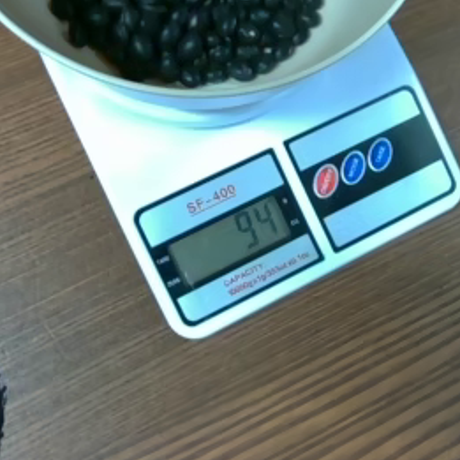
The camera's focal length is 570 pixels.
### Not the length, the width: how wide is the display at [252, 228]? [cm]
2.0 cm

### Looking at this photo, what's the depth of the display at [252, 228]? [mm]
256 mm

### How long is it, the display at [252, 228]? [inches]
2.0 in

